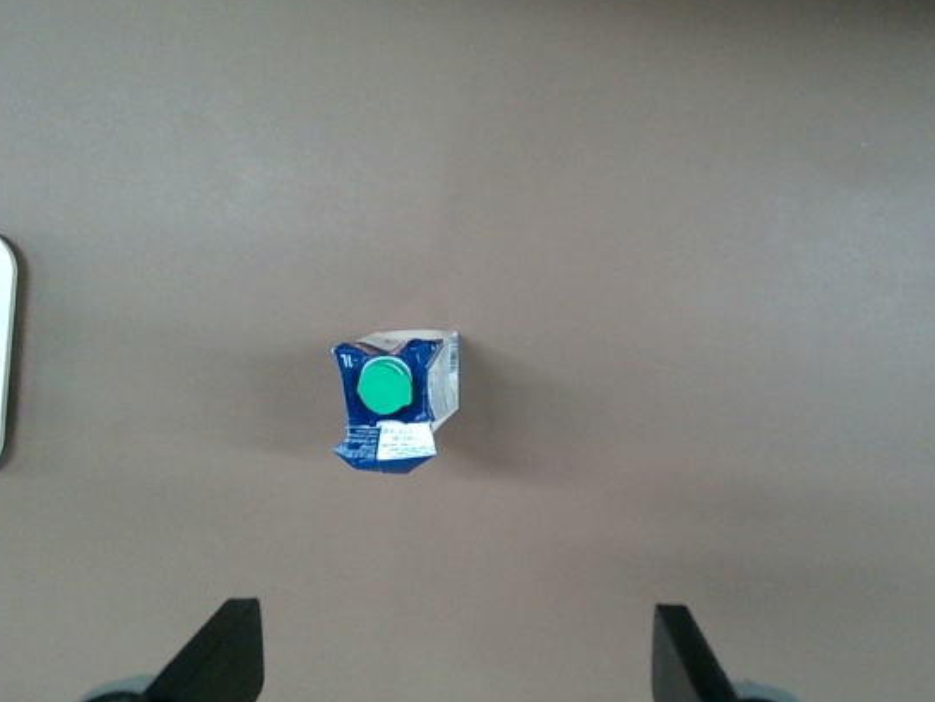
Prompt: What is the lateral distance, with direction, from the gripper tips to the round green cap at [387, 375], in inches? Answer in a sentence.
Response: To line the gripper up with the round green cap at [387, 375], it needs to move 2.3 inches left.

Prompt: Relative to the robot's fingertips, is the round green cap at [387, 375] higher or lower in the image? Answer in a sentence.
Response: In the image, the round green cap at [387, 375] appears higher than the robot's fingertips.

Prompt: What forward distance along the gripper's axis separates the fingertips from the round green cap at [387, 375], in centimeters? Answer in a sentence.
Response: The round green cap at [387, 375] lies ahead of the gripper tips, along the gripper axis, by 23.6 centimeters.

